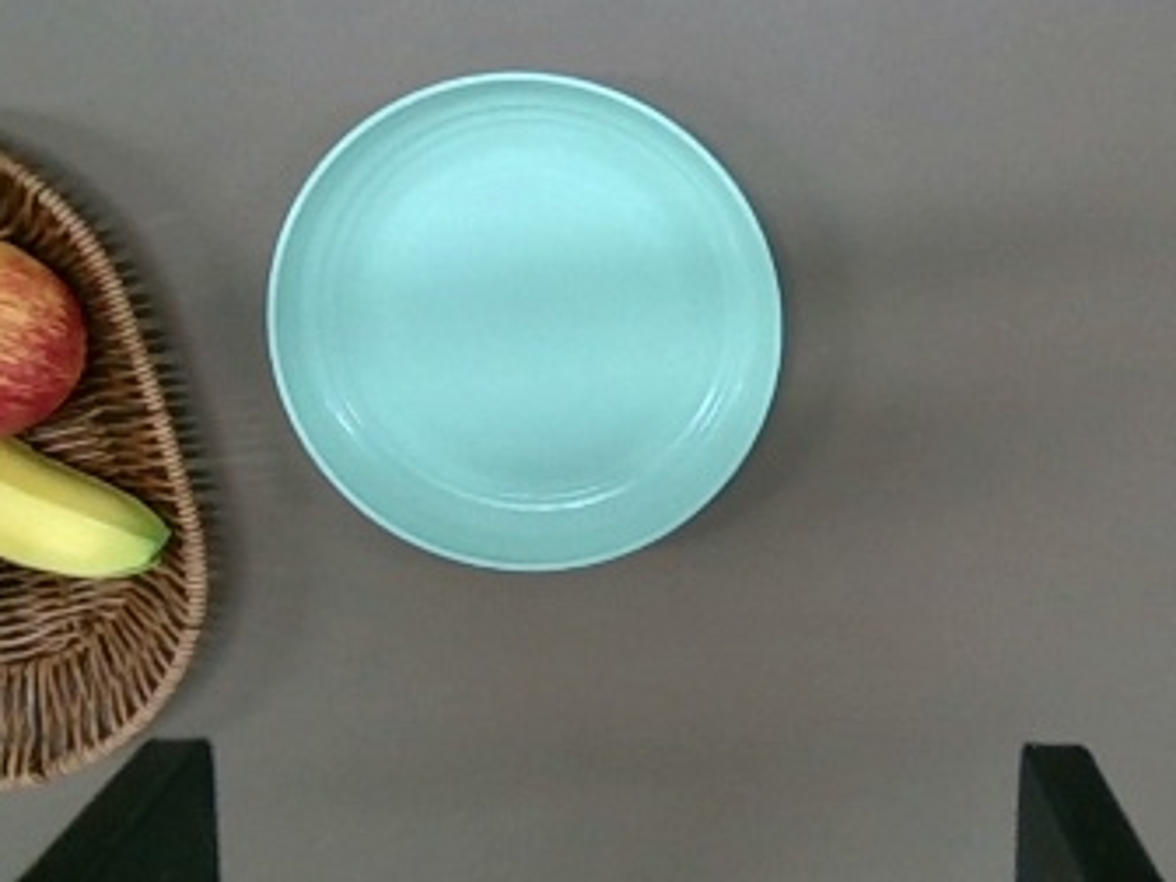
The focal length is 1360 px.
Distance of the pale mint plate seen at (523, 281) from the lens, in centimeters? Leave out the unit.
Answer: 53.8
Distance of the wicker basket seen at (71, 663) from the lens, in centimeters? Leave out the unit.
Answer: 56.7
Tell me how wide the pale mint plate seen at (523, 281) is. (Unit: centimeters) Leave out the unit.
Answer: 19.8
